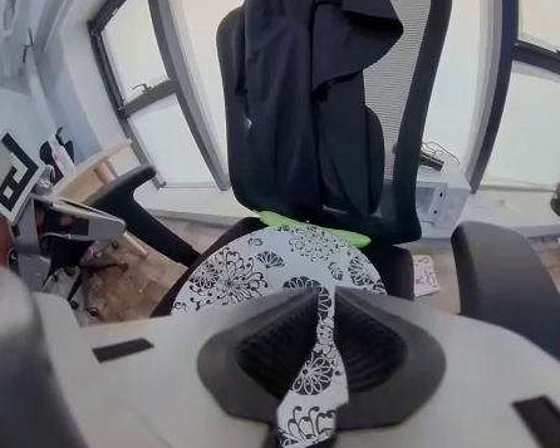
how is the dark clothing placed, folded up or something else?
draped over the chair back

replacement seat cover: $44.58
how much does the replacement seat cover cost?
the replacement seat cover costs $44.58.

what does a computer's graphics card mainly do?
renders images for the display

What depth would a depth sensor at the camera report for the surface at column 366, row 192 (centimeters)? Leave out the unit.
29.3

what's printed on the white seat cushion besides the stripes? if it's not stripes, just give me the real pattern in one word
flowers

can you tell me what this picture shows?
an office chair with dark clothing hung over its mesh back and a white cushion with black flowers on the seat, in a bright room with windows.

